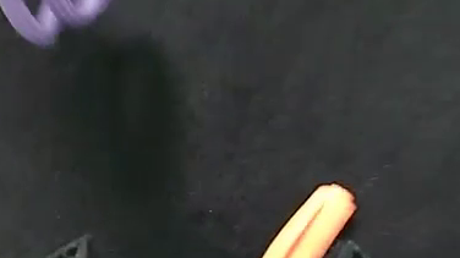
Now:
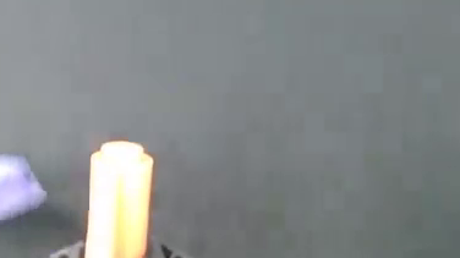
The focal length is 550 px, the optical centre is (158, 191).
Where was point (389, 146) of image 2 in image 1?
out of view
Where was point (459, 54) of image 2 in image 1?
out of view
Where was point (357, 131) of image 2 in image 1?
out of view
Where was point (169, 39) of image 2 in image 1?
out of view
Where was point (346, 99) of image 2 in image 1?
out of view
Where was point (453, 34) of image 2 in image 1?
out of view
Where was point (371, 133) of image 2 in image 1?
out of view
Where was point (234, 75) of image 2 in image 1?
out of view
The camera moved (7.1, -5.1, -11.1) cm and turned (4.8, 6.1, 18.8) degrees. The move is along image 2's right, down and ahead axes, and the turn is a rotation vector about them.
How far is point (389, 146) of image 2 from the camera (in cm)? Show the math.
In image 1: out of view, so can't triangulate
Depth ~ 27.9 cm
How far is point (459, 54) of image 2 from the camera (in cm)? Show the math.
In image 1: out of view, so can't triangulate
Depth ~ 28.3 cm
